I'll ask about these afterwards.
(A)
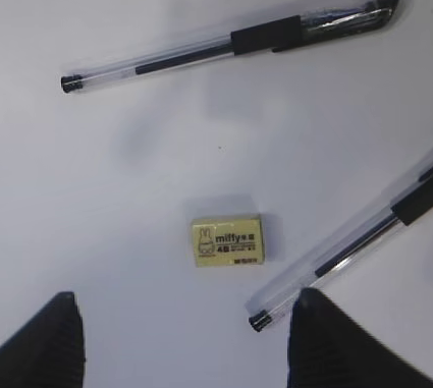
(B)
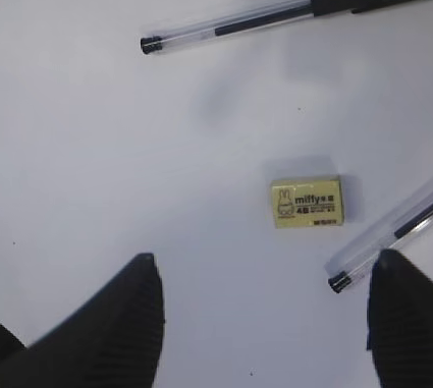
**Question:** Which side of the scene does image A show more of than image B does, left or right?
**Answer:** Right

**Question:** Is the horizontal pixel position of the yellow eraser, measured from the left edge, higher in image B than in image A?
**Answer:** Yes

